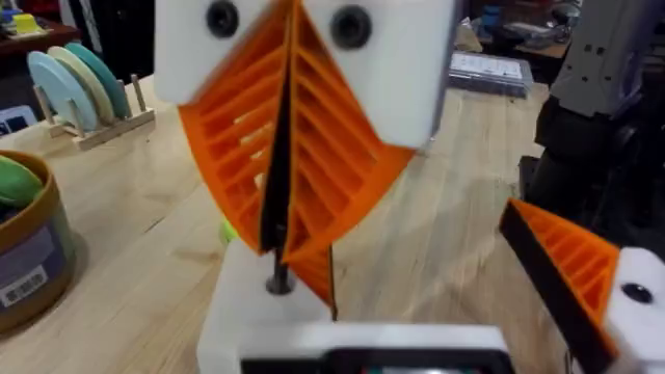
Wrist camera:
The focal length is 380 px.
Guess how far the holder at <244, 296> is from the lens. [millimetres] approximately 126 mm
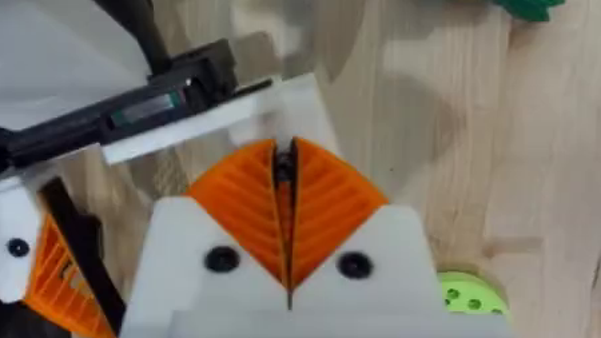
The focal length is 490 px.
Guess how far the surface at <429, 39> is from the lens. [millimetres] approximately 349 mm
